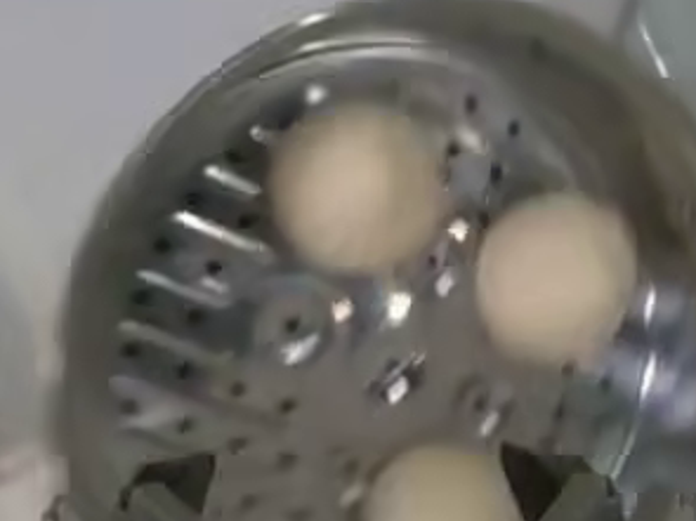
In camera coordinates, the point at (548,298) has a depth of 34.1 centimetres.
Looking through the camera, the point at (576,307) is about 34.0 centimetres away.
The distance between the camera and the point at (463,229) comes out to 36.9 centimetres.
